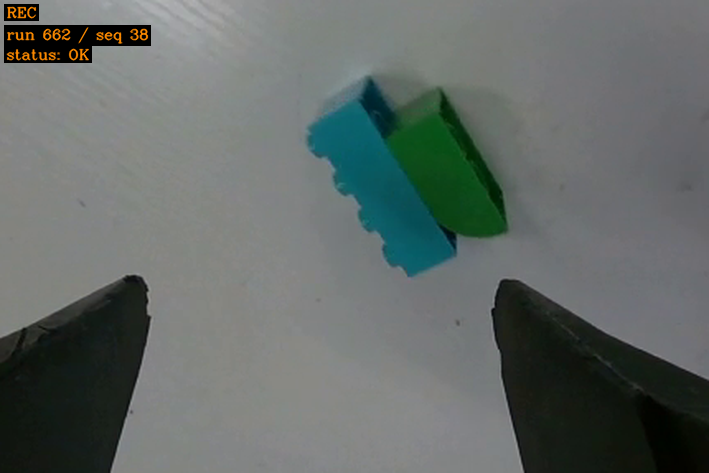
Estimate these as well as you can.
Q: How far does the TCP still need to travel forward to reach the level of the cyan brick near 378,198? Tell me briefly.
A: About 6.0 centimetres, forward only.
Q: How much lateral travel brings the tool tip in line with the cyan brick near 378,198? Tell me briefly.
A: For the cyan brick near 378,198: 1.7 centimetres right.
